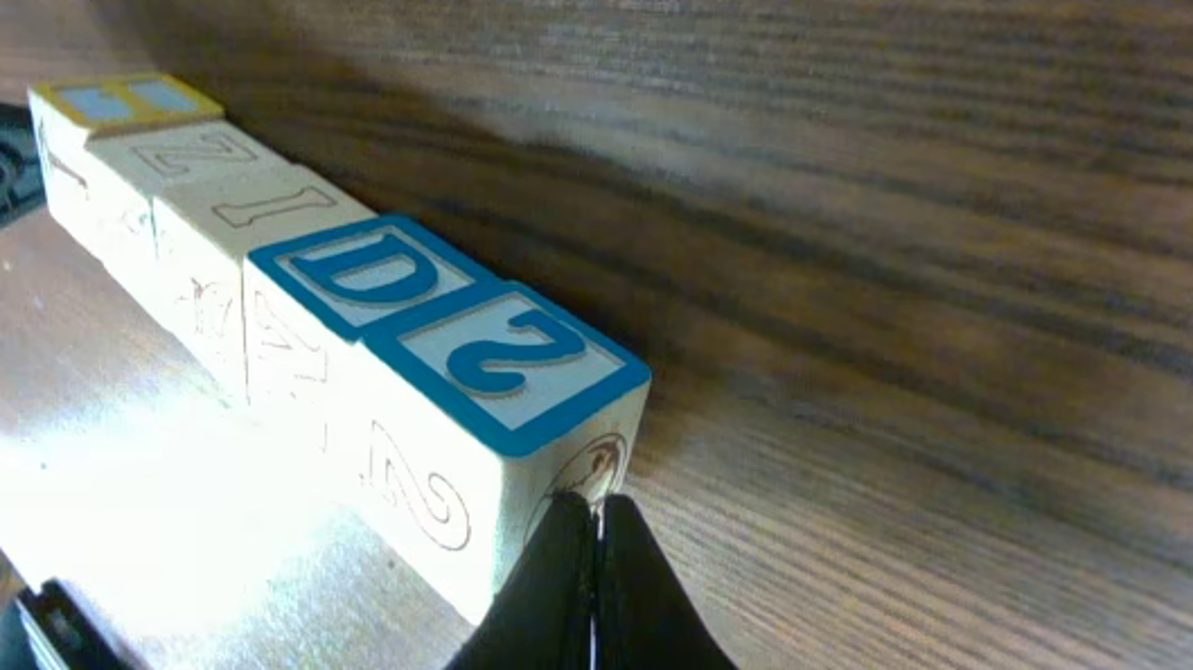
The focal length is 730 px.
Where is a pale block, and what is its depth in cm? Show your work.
Pixel: (231, 215)
Edges: (174, 331), (294, 167)
Apparent size = √((294 - 174)² + (331 - 167)²) = 203 px
Physical size ≈ 3.9 cm
Depth = focal length · physical size / apparent size = 730 · 3.9 / 203 = 14.0 cm
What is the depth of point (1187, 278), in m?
0.067
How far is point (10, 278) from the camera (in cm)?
33.9
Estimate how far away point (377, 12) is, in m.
0.130
